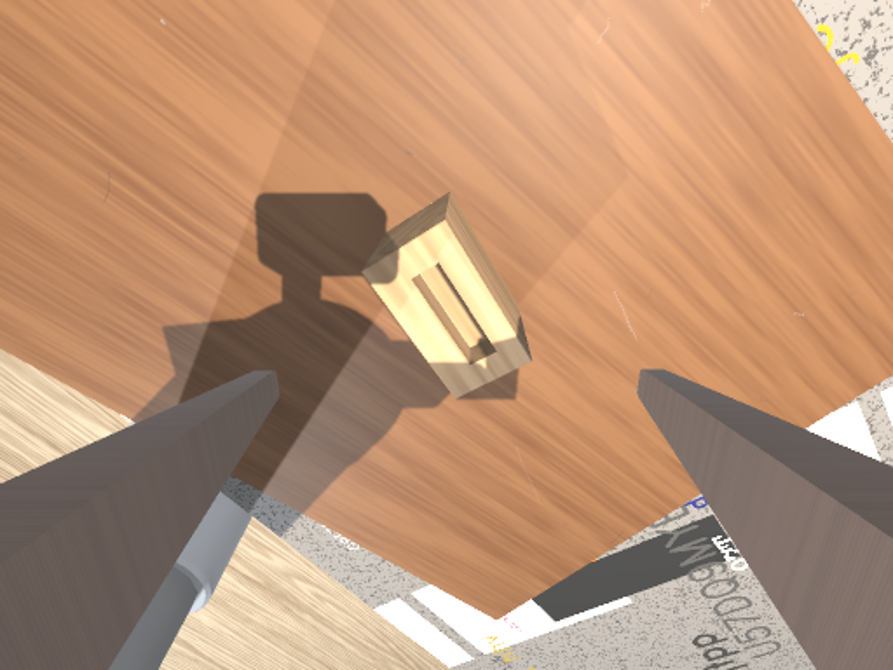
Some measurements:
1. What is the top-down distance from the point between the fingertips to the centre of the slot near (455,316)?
1.4 cm
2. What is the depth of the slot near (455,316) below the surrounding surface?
1.6 cm
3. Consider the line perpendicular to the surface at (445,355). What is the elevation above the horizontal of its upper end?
90 degrees
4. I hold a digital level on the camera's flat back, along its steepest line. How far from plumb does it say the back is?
62 degrees
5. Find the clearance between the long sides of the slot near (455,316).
1.3 cm
